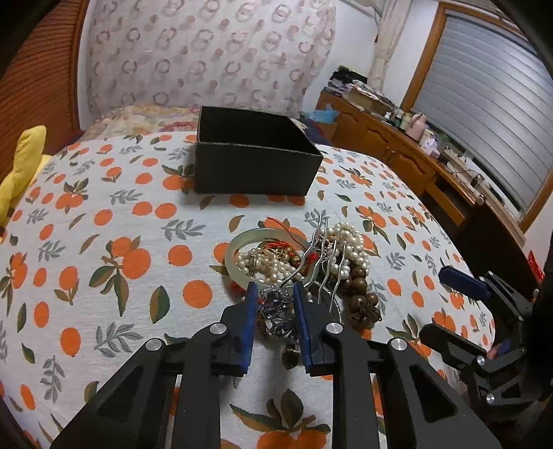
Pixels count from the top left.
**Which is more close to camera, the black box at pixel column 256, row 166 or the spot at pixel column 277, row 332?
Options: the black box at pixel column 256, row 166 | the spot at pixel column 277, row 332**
the spot at pixel column 277, row 332

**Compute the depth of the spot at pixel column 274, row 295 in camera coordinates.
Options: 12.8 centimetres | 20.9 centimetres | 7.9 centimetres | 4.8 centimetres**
12.8 centimetres

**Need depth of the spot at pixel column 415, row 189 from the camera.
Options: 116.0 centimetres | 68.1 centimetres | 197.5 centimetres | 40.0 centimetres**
116.0 centimetres

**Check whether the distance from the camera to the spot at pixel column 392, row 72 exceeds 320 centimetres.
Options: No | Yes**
No

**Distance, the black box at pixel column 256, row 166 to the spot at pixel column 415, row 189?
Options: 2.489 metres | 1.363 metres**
1.363 metres

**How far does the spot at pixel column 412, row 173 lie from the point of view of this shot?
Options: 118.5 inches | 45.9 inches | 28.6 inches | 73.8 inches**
45.9 inches

